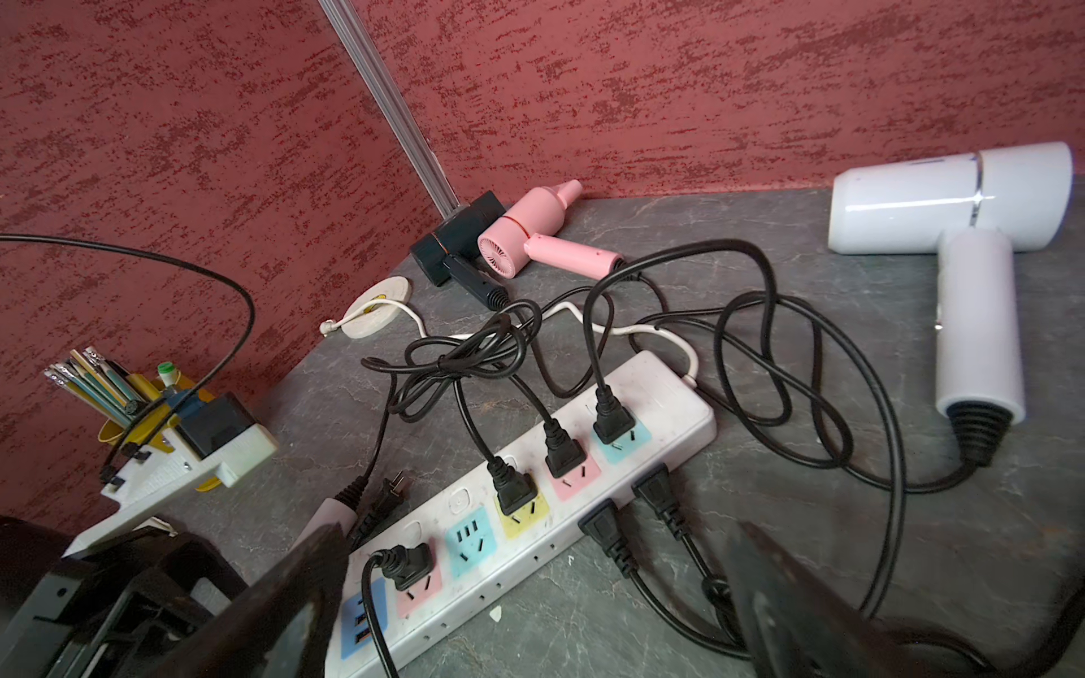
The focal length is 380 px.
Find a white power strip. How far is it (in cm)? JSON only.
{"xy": [487, 547], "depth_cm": 25.7}
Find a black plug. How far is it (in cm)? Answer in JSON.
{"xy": [567, 455], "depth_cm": 26.7}
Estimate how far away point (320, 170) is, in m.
0.647
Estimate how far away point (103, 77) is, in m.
0.453
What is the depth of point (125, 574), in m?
0.192
